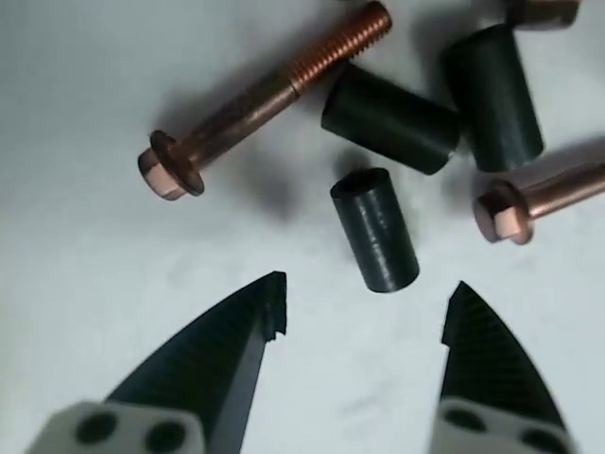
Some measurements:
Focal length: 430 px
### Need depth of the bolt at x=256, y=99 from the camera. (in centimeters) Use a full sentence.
Measured from the camera, the bolt at x=256, y=99 is 11.1 cm away.

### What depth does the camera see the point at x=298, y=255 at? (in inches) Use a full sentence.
From where the picture was taken, the point at x=298, y=255 is about 5.5 in away.

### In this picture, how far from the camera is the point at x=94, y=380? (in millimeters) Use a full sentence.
The estimated depth of the point at x=94, y=380 from the camera is 156 mm.

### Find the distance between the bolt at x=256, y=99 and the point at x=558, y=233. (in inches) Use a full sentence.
The direct distance between the bolt at x=256, y=99 and the point at x=558, y=233 works out to 4.2 in.

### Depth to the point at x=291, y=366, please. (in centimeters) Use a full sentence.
Along the camera's viewing axis, the point at x=291, y=366 is 15.8 cm out.

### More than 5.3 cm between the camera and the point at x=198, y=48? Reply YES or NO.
YES

